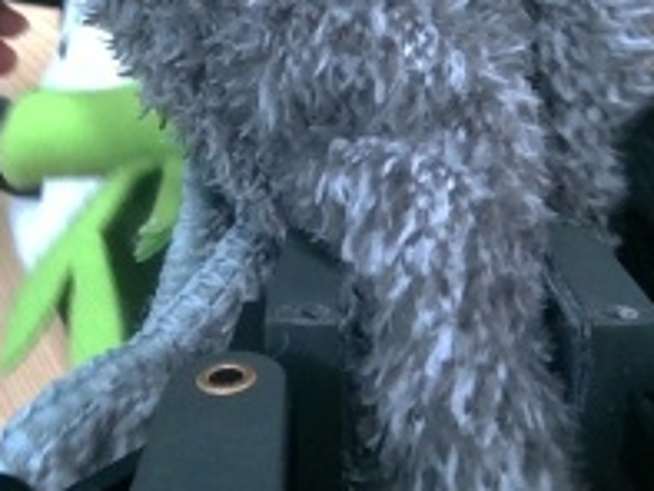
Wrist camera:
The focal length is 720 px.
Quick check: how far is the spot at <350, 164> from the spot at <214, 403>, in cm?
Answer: around 3.3 centimetres
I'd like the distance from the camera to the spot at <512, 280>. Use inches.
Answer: around 3.2 inches
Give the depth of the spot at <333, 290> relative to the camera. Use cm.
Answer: around 8.1 centimetres
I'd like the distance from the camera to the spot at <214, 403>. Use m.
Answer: around 0.067 metres
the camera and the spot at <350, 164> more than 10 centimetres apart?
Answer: nope
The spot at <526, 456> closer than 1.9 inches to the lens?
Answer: nope
